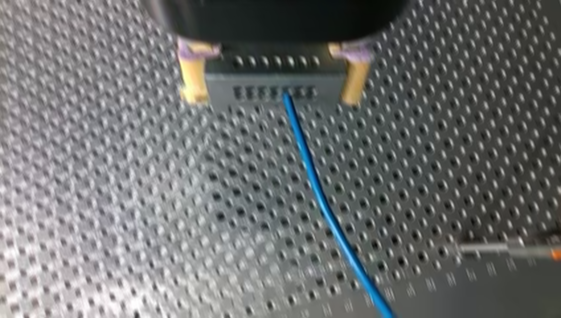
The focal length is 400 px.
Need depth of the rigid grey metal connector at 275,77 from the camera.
The range from the camera to the rigid grey metal connector at 275,77 is 11.3 centimeters.
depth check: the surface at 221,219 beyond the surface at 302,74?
yes
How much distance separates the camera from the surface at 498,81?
From where the picture was taken, the surface at 498,81 is about 42.4 centimeters away.
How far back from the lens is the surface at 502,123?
The surface at 502,123 lies at roughly 41.2 centimeters from the camera.
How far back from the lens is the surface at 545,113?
Seen from the camera, the surface at 545,113 lies at a depth of 41.6 centimeters.
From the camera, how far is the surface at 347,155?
Measured from the camera, the surface at 347,155 is 40.4 centimeters away.
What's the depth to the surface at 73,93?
From the look of it, the surface at 73,93 is 42.2 centimeters from the camera.
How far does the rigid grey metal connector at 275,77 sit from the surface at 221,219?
Between the surface at 221,219 and the rigid grey metal connector at 275,77, the distance is 29.9 centimeters.
